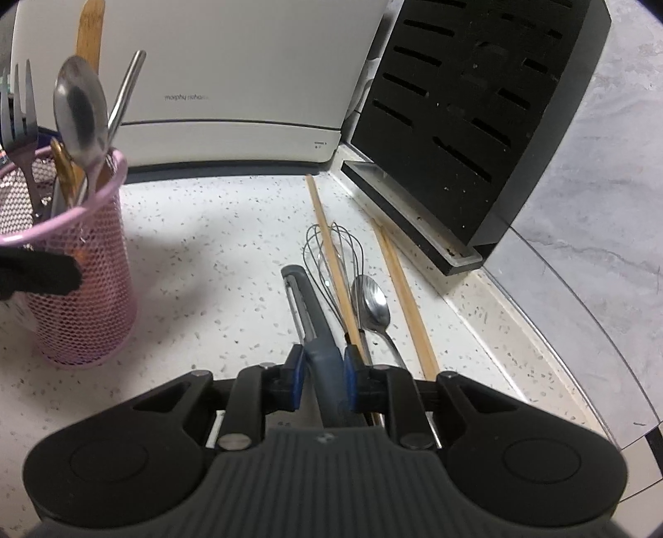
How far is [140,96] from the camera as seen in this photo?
206mm

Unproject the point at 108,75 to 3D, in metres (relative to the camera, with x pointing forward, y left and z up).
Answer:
(0.172, 0.190, 0.176)

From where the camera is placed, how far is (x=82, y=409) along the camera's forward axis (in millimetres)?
114

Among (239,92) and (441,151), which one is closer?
(441,151)

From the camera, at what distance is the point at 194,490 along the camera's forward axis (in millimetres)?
43

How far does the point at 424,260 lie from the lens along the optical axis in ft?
0.943

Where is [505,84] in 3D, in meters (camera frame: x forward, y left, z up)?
(0.146, -0.114, 0.125)

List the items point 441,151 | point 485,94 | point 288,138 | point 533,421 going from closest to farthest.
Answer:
point 533,421 → point 485,94 → point 441,151 → point 288,138

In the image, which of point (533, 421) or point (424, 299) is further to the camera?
point (424, 299)

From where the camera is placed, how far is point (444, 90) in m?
0.187

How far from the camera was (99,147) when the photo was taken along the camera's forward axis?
3.72 inches

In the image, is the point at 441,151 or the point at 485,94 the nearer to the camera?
the point at 485,94

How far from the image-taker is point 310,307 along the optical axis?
0.196m

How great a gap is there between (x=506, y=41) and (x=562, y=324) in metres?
0.210

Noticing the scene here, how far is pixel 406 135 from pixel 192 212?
0.643 feet

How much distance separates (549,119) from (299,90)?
0.245m

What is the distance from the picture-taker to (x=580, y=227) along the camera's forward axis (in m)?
0.167

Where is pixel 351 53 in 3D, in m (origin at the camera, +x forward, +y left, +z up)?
(0.273, -0.025, 0.245)

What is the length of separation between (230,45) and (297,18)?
0.230 ft

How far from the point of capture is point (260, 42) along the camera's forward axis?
224mm

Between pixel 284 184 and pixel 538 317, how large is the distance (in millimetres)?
290

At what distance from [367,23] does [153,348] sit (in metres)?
0.359

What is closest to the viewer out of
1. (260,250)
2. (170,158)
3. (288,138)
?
(260,250)
